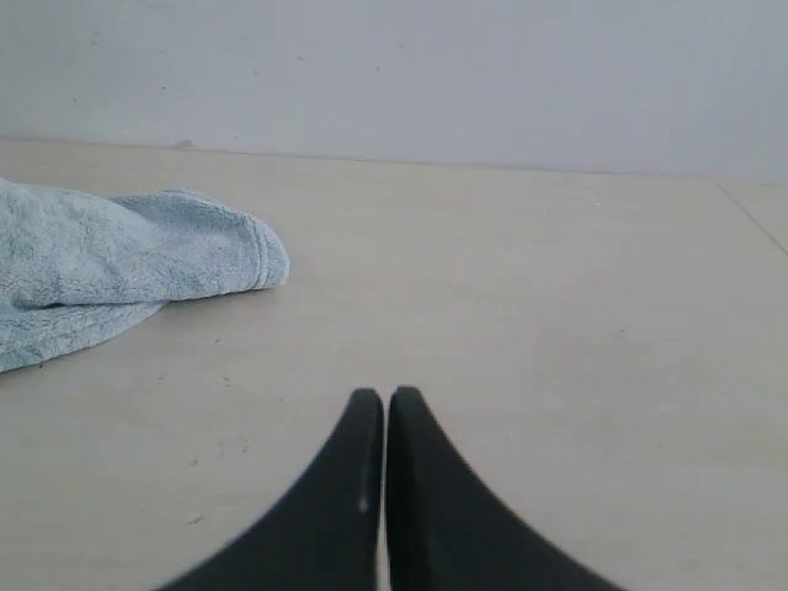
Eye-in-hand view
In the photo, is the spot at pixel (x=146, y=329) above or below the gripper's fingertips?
above

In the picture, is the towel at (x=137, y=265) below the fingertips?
nope

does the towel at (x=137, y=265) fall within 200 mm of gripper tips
nope

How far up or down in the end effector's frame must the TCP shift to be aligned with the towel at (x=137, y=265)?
down: 66 mm

